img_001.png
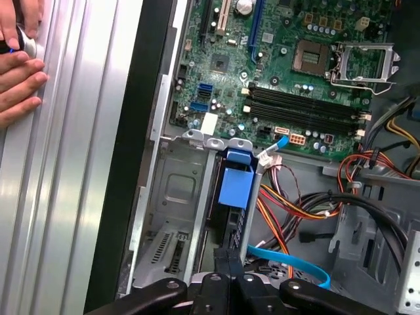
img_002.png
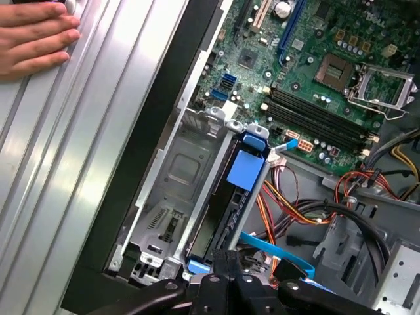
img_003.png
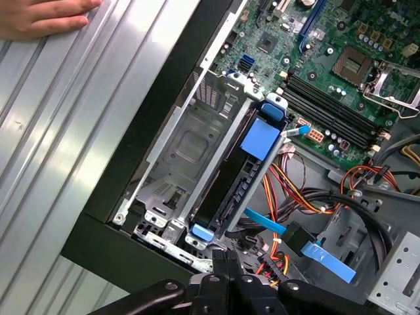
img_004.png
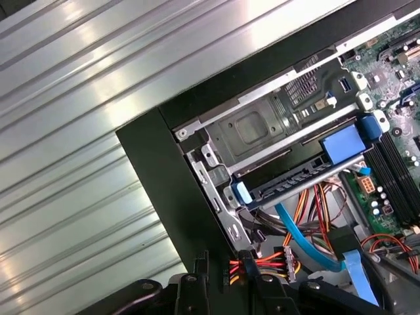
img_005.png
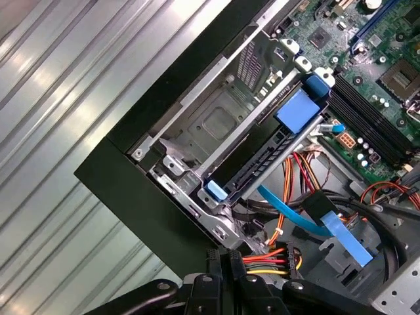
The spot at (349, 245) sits 14 cm from the camera.
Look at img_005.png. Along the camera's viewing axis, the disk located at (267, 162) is 20 cm out.
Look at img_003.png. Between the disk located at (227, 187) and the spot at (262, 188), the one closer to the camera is the disk located at (227, 187).
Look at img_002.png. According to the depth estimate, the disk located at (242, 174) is 20 cm from the camera.
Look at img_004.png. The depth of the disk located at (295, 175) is 20 cm.
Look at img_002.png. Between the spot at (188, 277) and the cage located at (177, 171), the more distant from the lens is the cage located at (177, 171).
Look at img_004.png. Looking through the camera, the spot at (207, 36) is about 35 cm away.
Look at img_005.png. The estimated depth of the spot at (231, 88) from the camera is 34 cm.
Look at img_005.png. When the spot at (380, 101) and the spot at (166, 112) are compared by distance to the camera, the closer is the spot at (166, 112).
